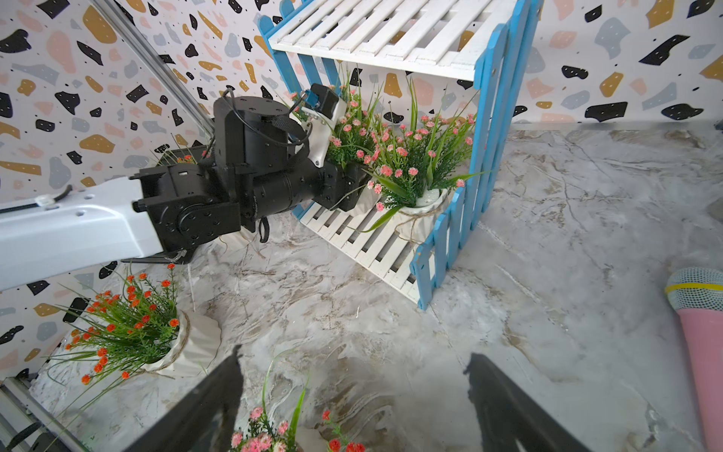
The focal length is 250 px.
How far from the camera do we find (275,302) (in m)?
0.451

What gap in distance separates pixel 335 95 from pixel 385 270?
0.813 ft

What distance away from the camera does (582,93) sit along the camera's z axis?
453 mm

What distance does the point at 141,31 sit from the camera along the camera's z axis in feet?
2.071

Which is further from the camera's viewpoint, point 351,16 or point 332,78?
point 332,78

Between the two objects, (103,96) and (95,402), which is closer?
(95,402)

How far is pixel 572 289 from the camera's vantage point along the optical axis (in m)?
0.340

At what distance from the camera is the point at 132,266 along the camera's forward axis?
599 mm

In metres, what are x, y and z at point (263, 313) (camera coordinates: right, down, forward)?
(-0.163, 0.147, 0.446)

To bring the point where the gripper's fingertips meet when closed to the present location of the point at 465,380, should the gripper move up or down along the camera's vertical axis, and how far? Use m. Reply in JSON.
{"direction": "down", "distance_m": 0.135}

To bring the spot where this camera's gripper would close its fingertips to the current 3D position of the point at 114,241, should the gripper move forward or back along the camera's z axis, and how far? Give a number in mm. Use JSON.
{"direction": "forward", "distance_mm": 120}

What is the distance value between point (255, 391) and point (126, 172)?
2.160ft

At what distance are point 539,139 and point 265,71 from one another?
2.047 ft

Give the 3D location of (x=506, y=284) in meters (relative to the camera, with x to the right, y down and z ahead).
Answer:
(0.217, 0.082, 0.365)

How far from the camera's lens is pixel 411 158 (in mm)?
325

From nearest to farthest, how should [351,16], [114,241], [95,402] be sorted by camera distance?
[114,241] < [351,16] < [95,402]

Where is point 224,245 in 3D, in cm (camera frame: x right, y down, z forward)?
(-28.9, 4.3, 55.5)

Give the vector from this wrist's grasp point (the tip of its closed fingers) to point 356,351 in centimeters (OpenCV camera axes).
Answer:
(0.0, 12.5, 27.8)

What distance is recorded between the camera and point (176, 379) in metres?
0.429

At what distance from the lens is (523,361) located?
316mm

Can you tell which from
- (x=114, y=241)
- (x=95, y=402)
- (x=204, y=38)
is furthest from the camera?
(x=204, y=38)

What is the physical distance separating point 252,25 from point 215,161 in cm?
45.1

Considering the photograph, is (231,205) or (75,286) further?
(75,286)

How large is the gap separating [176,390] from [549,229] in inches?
25.45

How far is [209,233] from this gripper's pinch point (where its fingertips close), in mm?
222

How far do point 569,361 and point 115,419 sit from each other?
686 millimetres

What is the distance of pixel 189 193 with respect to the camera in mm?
231
